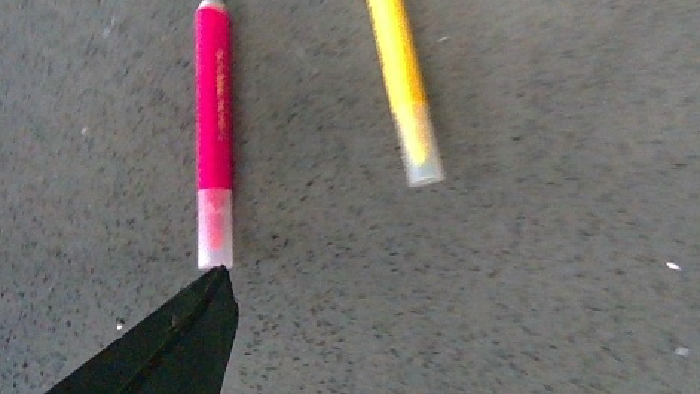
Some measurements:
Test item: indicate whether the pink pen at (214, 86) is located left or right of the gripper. left
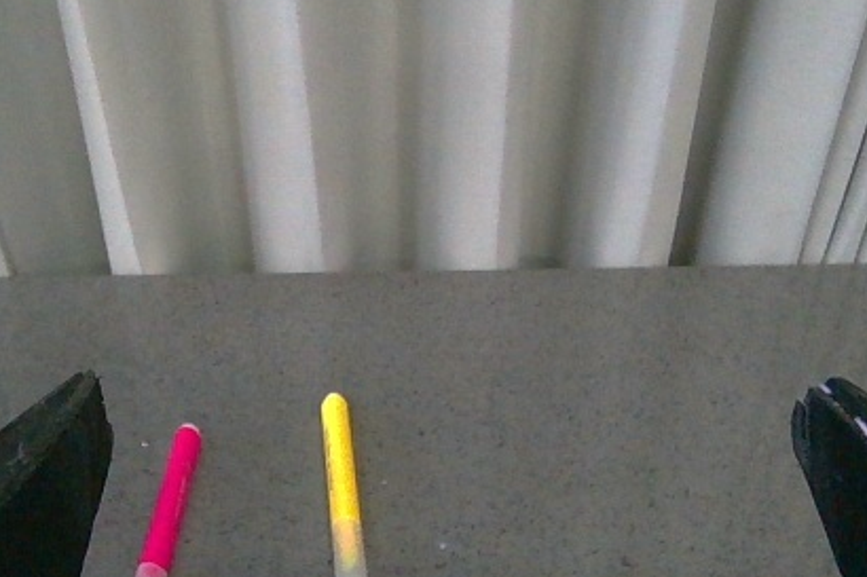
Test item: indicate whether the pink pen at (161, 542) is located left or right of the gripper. left
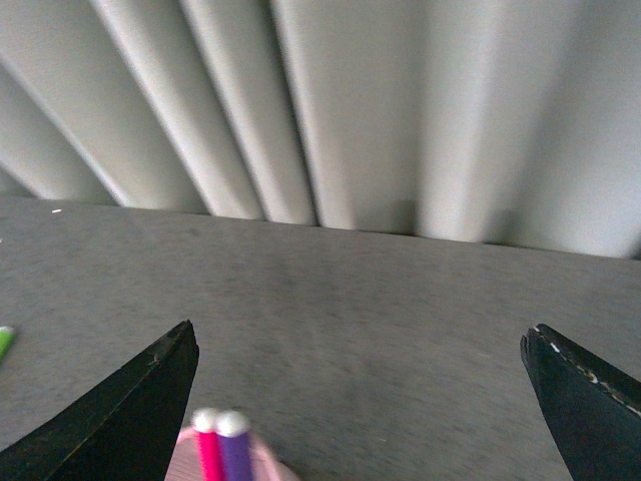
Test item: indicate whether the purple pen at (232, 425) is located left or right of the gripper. left
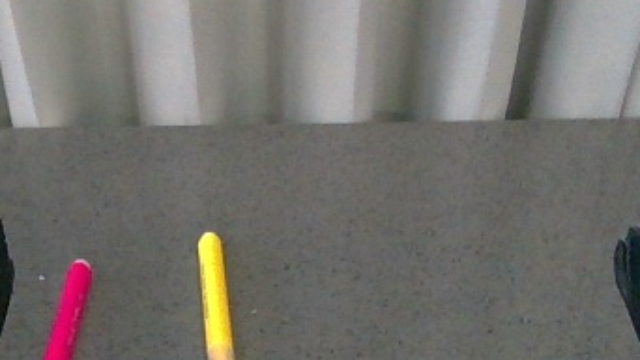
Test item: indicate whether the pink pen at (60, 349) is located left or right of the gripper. left
